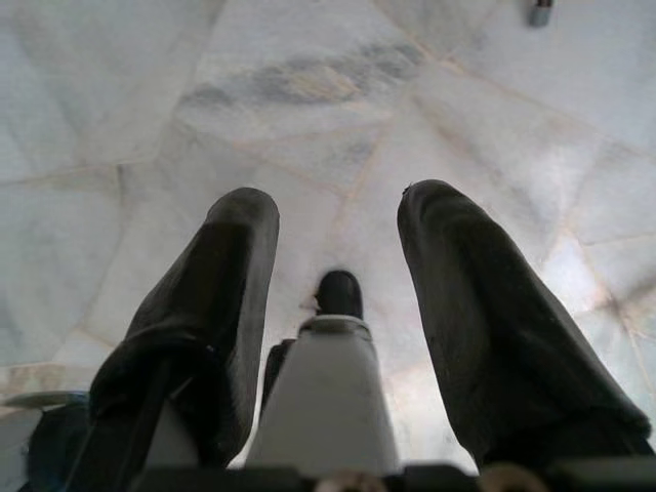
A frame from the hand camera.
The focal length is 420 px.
### Checking: how far is pixel x=146, y=427 from my camera right now?
Around 0.078 meters.

### Tell me the distance from the viewpoint to pixel x=232, y=47.
Around 0.640 meters.

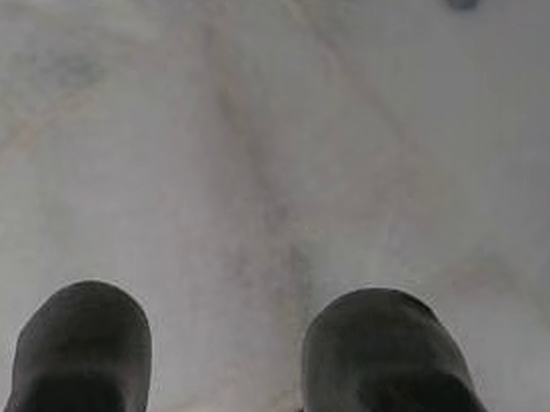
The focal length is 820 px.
### Checking: how far is pixel x=539, y=167 from my camera right now?
Around 0.657 meters.

### Tell me the distance from the viewpoint to pixel x=417, y=149.
Around 0.654 meters.

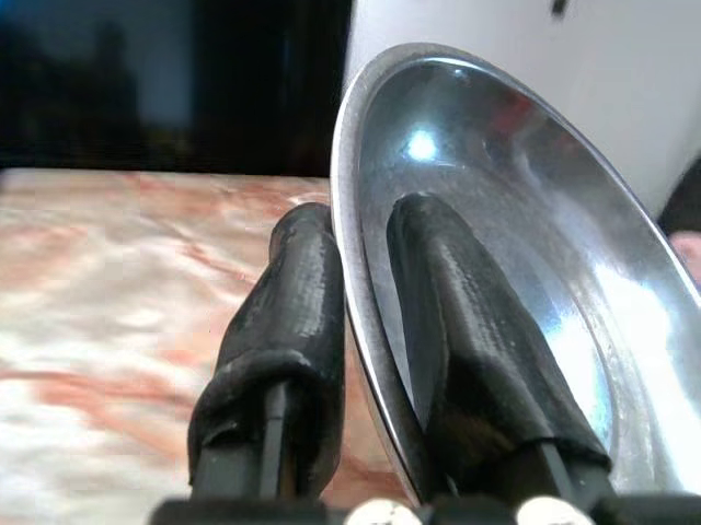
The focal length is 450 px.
### Checking: how far is pixel x=387, y=149 from my camera right now?
Around 0.146 meters.

### Tell me the distance from the viewpoint to pixel x=571, y=353.
Around 0.176 meters.

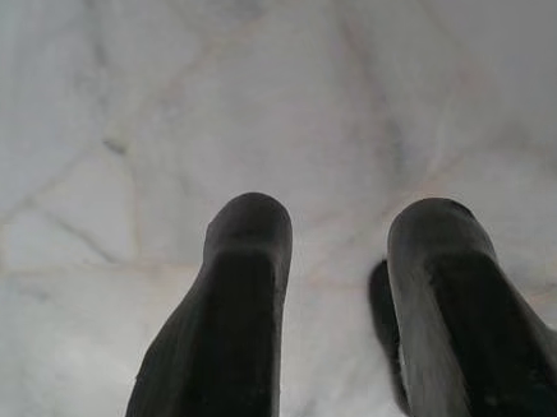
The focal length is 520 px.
### Checking: how far is pixel x=426, y=1 from my camera right now?
Around 0.615 meters.

### Tell me the distance from the viewpoint to pixel x=530, y=160.
Around 0.599 meters.

